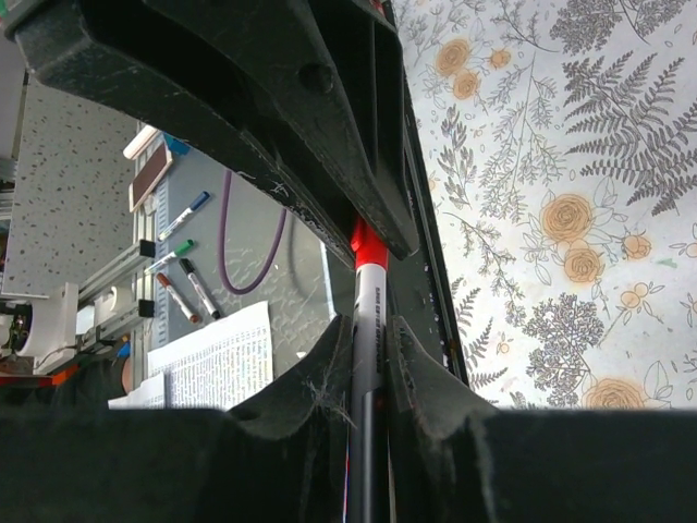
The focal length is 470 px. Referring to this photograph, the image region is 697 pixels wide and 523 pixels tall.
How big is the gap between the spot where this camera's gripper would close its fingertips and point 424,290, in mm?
302

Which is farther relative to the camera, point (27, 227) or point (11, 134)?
point (11, 134)

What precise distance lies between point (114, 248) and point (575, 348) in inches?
86.10

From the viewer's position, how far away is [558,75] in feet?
1.30

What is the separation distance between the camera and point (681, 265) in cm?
31.0

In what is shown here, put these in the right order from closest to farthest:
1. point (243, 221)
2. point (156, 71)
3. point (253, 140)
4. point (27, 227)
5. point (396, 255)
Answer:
point (156, 71)
point (253, 140)
point (396, 255)
point (243, 221)
point (27, 227)

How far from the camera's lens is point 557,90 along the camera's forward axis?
1.294ft

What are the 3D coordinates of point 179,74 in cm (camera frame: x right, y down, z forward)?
(-4.0, -4.4, 11.4)

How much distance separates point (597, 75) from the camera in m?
0.37

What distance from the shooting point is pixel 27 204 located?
200.2 centimetres

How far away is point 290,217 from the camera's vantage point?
59.4 cm

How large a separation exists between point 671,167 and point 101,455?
393 millimetres

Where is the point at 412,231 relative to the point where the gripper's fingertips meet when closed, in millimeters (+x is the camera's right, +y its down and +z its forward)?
(17, -31, 25)

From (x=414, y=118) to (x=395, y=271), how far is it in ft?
0.54

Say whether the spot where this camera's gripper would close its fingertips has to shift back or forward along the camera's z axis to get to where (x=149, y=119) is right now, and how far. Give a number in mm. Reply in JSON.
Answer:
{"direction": "back", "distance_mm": 25}

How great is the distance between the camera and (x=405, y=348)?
0.11 m

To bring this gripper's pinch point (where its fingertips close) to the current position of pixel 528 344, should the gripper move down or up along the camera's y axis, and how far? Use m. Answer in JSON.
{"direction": "down", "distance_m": 0.047}

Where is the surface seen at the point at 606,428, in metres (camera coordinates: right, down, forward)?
(0.018, 0.012, 0.032)

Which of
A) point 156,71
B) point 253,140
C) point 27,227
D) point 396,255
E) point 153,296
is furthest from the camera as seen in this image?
point 27,227

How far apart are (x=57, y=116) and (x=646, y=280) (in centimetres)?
257.0

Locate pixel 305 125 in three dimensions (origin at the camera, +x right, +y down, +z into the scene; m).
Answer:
(-0.012, -0.037, 0.130)

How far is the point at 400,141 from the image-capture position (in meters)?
0.17

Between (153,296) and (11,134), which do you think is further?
(11,134)

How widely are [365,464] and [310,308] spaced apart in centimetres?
43.8

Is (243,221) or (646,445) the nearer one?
(646,445)

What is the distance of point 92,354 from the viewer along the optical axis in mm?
894

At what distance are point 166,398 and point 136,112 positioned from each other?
0.66 m
